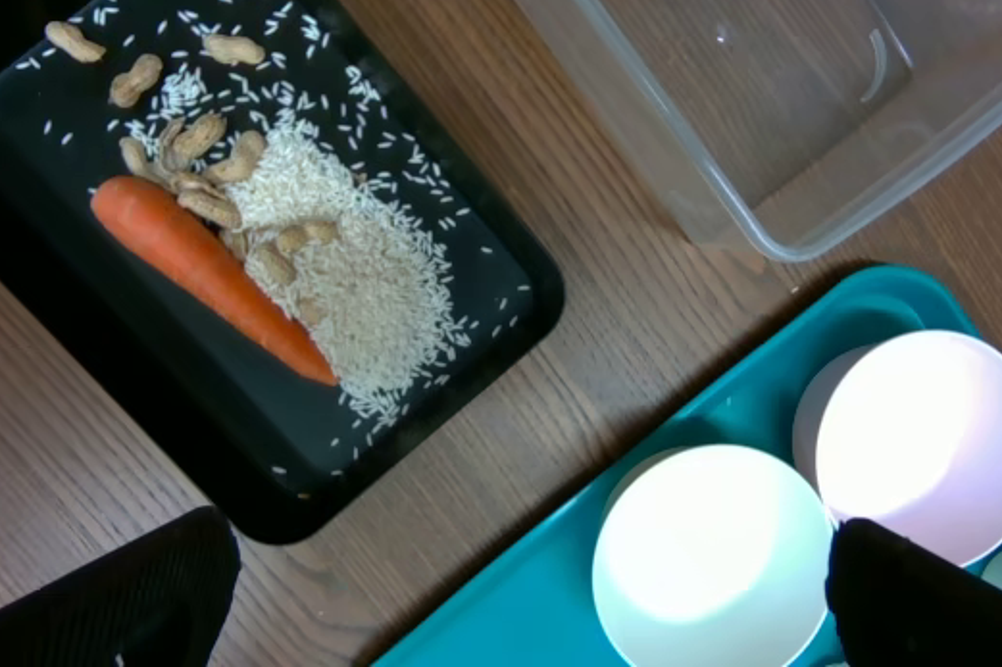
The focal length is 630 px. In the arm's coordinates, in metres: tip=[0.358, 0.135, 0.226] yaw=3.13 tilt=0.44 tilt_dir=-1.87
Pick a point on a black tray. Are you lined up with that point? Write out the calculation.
Black tray: at (249, 425)
Spot straight below the gripper: (474, 372)
Gap right in the picture ≈ -0.112 m
Gap up in the picture ≈ -0.027 m
Picture right, in the arm's axes = (cos(yaw), sin(yaw)) = (cos(3.13), sin(3.13)) = (-1.000, 0.012)
Picture up, in the arm's axes = (-sin(yaw), cos(yaw)) = (-0.012, -1.000)
Move = gap right * picture right + gap up * picture up = -0.112 * (-1.000, 0.012) + (-0.027) * (-0.012, -1.000) = (0.112, 0.026) m
New position = tip + move = (0.358, 0.135) + (0.112, 0.026) = (0.470, 0.161) m
Length of the move = sqrt(0.112^2 + 0.026^2) = 0.115 m
Lined up (within 0.02 m)? 0.115 >= 0.02, so no
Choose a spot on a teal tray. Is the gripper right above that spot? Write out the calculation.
Teal tray: at (518, 619)
Spot straight below the gripper: (474, 372)
Gap right in the picture ≈ 0.024 m
Gap up in the picture ≈ -0.134 m
Picture right, in the arm's axes = (cos(yaw), sin(yaw)) = (cos(3.13), sin(3.13)) = (-1.000, 0.012)
Picture up, in the arm's axes = (-sin(yaw), cos(yaw)) = (-0.012, -1.000)
Move = gap right * picture right + gap up * picture up = 0.024 * (-1.000, 0.012) + (-0.134) * (-0.012, -1.000) = (-0.022, 0.134) m
New position = tip + move = (0.358, 0.135) + (-0.022, 0.134) = (0.336, 0.269) m
Length of the move = sqrt((-0.022)^2 + 0.134^2) = 0.136 m
Lined up (within 0.02 m)? 0.136 >= 0.02, so no
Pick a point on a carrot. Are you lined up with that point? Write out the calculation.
Carrot: at (154, 227)
Spot straight below the gripper: (474, 372)
Gap right in the picture ≈ -0.144 m
Gap up in the picture ≈ 0.067 m
Picture right, in the arm's axes = (cos(yaw), sin(yaw)) = (cos(3.13), sin(3.13)) = (-1.000, 0.012)
Picture up, in the arm's axes = (-sin(yaw), cos(yaw)) = (-0.012, -1.000)
Move = gap right * picture right + gap up * picture up = -0.144 * (-1.000, 0.012) + 0.067 * (-0.012, -1.000) = (0.143, -0.069) m
New position = tip + move = (0.358, 0.135) + (0.143, -0.069) = (0.501, 0.066) m
Length of the move = sqrt(0.143^2 + (-0.069)^2) = 0.159 m
Lined up (within 0.02 m)? 0.159 >= 0.02, so no
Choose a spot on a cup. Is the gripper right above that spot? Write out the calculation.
Cup: at (920, 437)
Spot straight below the gripper: (474, 372)
Gap right in the picture ≈ 0.238 m
Gap up in the picture ≈ -0.035 m
Picture right, in the arm's axes = (cos(yaw), sin(yaw)) = (cos(3.13), sin(3.13)) = (-1.000, 0.012)
Picture up, in the arm's axes = (-sin(yaw), cos(yaw)) = (-0.012, -1.000)
Move = gap right * picture right + gap up * picture up = 0.238 * (-1.000, 0.012) + (-0.035) * (-0.012, -1.000) = (-0.238, 0.038) m
New position = tip + move = (0.358, 0.135) + (-0.238, 0.038) = (0.120, 0.173) m
Length of the move = sqrt((-0.238)^2 + 0.038^2) = 0.241 m
Lined up (within 0.02 m)? 0.241 >= 0.02, so no
